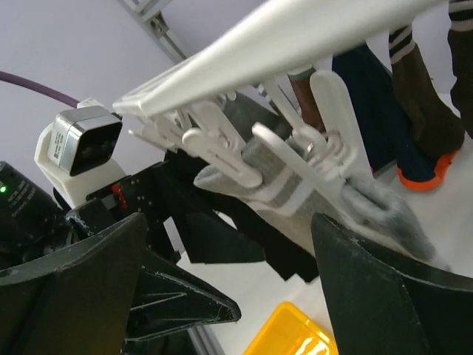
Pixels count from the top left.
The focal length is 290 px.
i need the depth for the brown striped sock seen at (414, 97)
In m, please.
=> 0.408 metres
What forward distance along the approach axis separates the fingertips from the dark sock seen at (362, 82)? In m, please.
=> 0.302 metres
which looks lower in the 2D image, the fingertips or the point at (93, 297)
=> The point at (93, 297)
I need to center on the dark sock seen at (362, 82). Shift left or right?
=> Right
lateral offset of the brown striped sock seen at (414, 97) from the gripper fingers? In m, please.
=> Right by 0.258 metres
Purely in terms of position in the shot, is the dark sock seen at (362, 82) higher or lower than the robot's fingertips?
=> Higher
